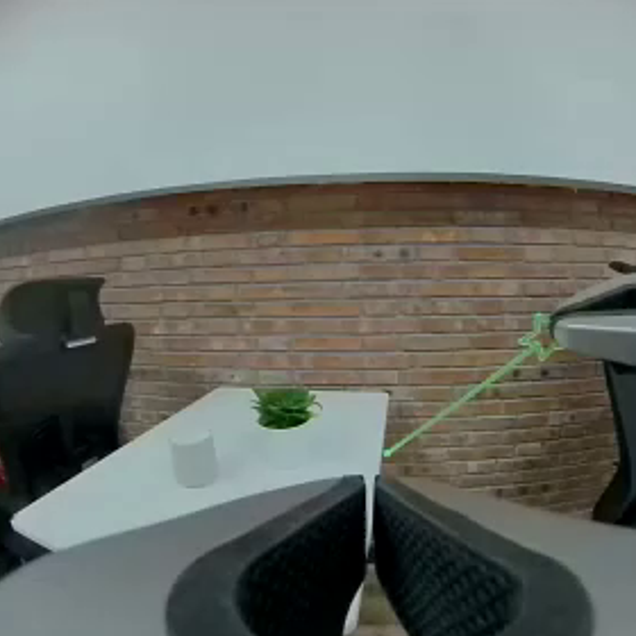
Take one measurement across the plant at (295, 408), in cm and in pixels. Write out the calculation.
Real size ≈ 13.0 cm
Edges: (255, 408), (319, 408)
Size in pixels = 319 - 255 = 64 px
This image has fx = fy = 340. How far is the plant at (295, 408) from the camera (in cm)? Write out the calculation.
Distance from the camera = focal length · real size / size in pixels = 340 · 13.0 / 64 = 69.1 cm
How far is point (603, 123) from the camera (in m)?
0.92
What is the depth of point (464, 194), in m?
1.09
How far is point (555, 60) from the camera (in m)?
0.90
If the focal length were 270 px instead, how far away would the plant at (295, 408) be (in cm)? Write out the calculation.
Distance from the camera = focal length · real size / size in pixels = 270 · 13.0 / 64 = 54.8 cm
